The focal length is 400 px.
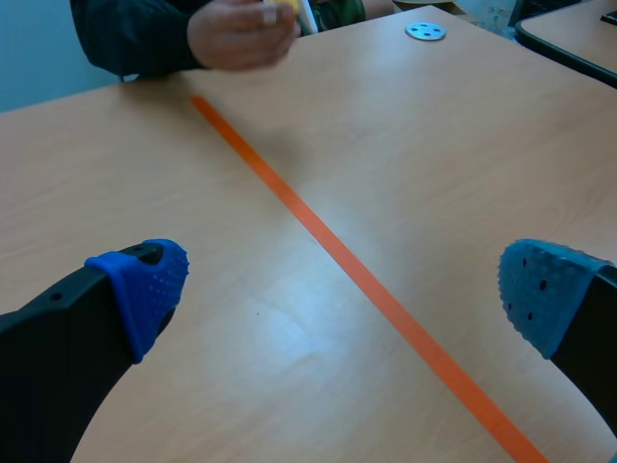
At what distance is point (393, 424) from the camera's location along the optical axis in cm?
28.2

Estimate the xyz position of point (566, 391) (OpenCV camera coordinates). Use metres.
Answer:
(0.202, 0.125, 0.301)

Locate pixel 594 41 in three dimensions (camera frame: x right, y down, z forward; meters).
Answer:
(0.510, -0.339, 0.698)

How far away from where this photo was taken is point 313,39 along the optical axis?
659 mm

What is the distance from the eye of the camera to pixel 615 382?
78 mm

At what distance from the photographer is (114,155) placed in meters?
0.46

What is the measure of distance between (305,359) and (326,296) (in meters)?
0.06

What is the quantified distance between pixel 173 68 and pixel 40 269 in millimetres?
309

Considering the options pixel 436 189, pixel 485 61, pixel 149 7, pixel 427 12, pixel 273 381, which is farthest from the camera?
pixel 427 12

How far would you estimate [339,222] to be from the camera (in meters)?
0.40

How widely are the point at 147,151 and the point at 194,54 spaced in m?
0.12

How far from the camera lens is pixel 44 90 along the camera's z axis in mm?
942

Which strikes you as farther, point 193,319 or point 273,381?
point 193,319

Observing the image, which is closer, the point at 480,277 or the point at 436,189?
the point at 480,277

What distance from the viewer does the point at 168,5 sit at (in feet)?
1.61

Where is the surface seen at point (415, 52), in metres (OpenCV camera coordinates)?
(0.175, -0.292, 0.644)

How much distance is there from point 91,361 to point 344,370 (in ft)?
0.83

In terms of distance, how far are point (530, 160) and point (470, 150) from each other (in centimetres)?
7.3

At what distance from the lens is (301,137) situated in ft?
1.61

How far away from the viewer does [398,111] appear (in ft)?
1.75

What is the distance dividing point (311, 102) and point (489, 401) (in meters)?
0.41

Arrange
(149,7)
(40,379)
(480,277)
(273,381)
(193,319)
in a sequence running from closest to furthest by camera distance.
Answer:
(40,379) → (273,381) → (193,319) → (480,277) → (149,7)
